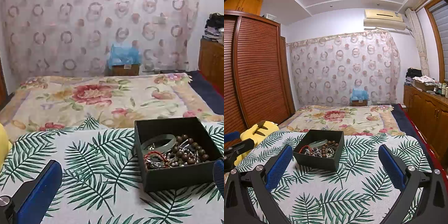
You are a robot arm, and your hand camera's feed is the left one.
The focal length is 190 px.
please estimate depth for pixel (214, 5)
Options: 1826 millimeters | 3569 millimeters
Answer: 1826 millimeters
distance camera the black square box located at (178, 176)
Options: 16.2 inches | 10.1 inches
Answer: 10.1 inches
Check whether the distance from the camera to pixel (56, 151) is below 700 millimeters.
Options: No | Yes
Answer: Yes
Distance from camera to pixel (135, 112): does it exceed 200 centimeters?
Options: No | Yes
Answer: No
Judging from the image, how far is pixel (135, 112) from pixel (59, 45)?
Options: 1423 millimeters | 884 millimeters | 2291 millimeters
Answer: 1423 millimeters
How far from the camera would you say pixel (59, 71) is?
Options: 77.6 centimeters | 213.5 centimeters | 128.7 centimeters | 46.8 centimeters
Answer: 213.5 centimeters
